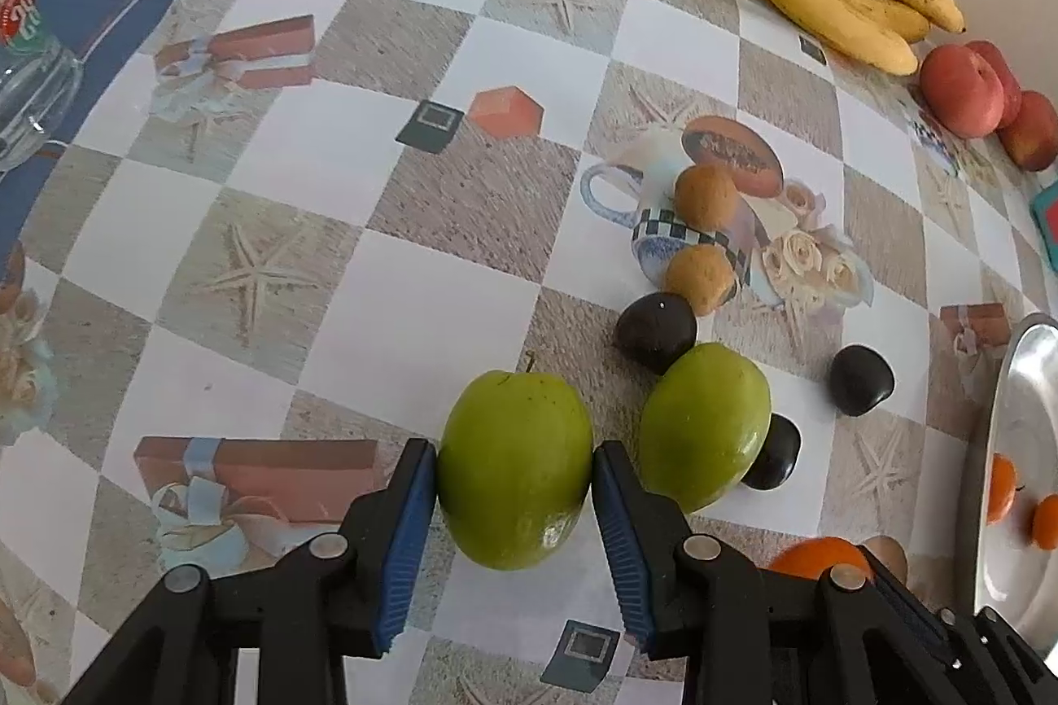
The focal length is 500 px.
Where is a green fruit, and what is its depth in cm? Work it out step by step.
Position in the image: (520, 439)
Edge pixels: (437, 465), (589, 476)
Size in pixels = √((589 − 437)² + (476 − 465)²) = 152 px
Real size ≈ 3.6 cm
Depth = focal length × real size ÷ size in pixels = 500 × 3.6 ÷ 152 = 11.8 cm
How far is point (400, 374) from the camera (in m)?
0.159
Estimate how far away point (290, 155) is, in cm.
17.8
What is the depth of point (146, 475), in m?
0.136
